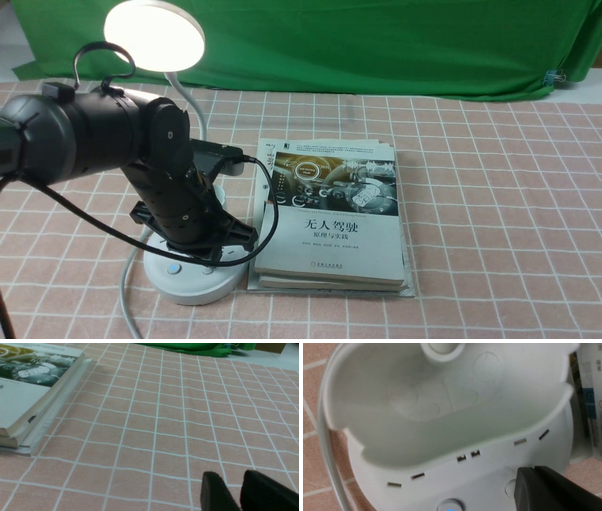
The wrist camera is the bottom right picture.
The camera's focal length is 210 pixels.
Depth reading at the cup-shaped holder @ (443, 401), in cm? No need to be exact.
Answer:
The cup-shaped holder @ (443, 401) has a depth from the camera of 12 centimeters.
does the spot at pixel (533, 469) exceed 9 centimeters in distance from the camera
Reply YES or NO.
Answer:
YES
What's the distance to the plain round button @ (509, 489) from the camera position, in cm? No need to be exact.
Answer:
Looking through the camera, the plain round button @ (509, 489) is about 13 centimeters away.
Seen from the camera, which is farther off, the spot at pixel (485, 355) or the spot at pixel (382, 440)?
Answer:
In terms of distance to the camera, between the spot at pixel (485, 355) and the spot at pixel (382, 440) the larger belongs to the spot at pixel (485, 355).
Please report the distance between the lens and the spot at pixel (466, 504). (Unit: cm) No need to be exact.
Answer:
The depth at the spot at pixel (466, 504) is 13 centimeters.
how far away is the spot at pixel (437, 497) from the camera in this shot
(Unit: cm) No need to be exact.
Answer:
The range from the camera to the spot at pixel (437, 497) is 13 centimeters.
I'd like the distance from the camera to the spot at pixel (514, 423). (Unit: cm) No need to be exact.
Answer:
The spot at pixel (514, 423) sits 8 centimeters from the camera.
What distance separates the spot at pixel (407, 387) from the camera, in cm? No need to be exact.
Answer:
The spot at pixel (407, 387) lies at roughly 11 centimeters from the camera.
